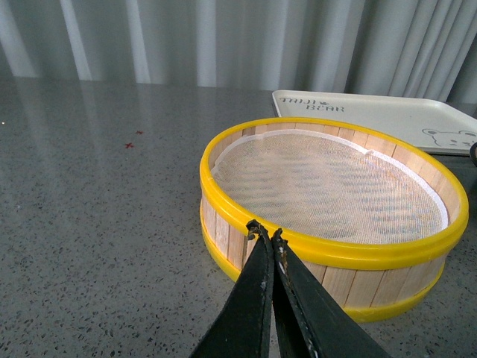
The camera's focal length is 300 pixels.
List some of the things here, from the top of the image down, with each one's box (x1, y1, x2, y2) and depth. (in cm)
1. white tray: [272, 90, 477, 155], 55.3 cm
2. round yellow wooden container: [200, 118, 469, 322], 18.0 cm

